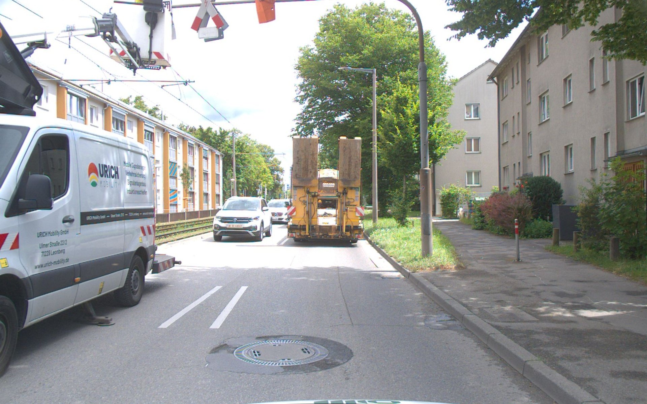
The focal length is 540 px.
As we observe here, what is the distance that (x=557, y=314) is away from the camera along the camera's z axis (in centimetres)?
680

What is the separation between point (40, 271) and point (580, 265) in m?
9.66

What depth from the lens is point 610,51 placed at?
9584mm

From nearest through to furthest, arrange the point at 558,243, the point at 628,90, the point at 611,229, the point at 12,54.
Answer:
the point at 12,54 < the point at 611,229 < the point at 558,243 < the point at 628,90

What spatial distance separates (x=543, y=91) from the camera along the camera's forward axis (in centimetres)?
2496

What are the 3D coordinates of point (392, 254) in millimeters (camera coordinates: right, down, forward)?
(1667, 1386, 14205)

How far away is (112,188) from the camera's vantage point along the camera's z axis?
673 cm

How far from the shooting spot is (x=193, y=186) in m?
62.7

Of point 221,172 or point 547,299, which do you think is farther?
point 221,172

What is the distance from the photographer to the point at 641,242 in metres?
10.9

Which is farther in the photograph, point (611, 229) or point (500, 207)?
point (500, 207)

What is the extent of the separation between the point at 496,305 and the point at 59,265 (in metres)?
5.41

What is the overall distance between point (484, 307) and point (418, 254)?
17.5 ft

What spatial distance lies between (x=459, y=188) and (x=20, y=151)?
41764mm

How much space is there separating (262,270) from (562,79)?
53.6 ft

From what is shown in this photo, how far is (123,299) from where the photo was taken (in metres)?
7.46

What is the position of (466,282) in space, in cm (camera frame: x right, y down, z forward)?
(237, 138, 940)

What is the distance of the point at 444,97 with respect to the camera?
4006 centimetres

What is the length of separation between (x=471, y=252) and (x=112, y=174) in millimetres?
10001

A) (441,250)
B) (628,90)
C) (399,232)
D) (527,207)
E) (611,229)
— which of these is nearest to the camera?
(611,229)

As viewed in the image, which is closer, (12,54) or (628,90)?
(12,54)

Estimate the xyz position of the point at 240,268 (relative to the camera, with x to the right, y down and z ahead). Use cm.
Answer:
(-193, 145, 1191)

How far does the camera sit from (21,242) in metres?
4.82
